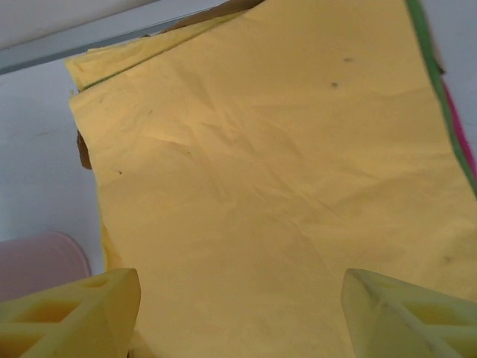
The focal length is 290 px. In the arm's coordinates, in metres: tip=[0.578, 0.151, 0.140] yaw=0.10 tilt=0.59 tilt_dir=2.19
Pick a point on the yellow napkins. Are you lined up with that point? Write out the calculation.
Yellow napkins: at (261, 171)
Where the gripper would land: (279, 246)
Error right in the image ≈ -0.010 m
Error up in the image ≈ 0.040 m
Image right, in the arm's axes = (cos(yaw), sin(yaw)) = (cos(0.10), sin(0.10)) = (0.995, 0.100)
Image up, in the arm's axes = (-sin(yaw), cos(yaw)) = (-0.100, 0.995)
Move = error right × image right + error up × image up = -0.010 × (0.995, 0.100) + 0.040 × (-0.100, 0.995) = (-0.014, 0.039) m
Goal = tip + move = (0.578, 0.151) + (-0.014, 0.039) = (0.564, 0.190) m
Distance to move = √((-0.014)² + 0.039²) = 0.041 m
Lined up (within 0.02 m)? 0.041 ≥ 0.02, so no
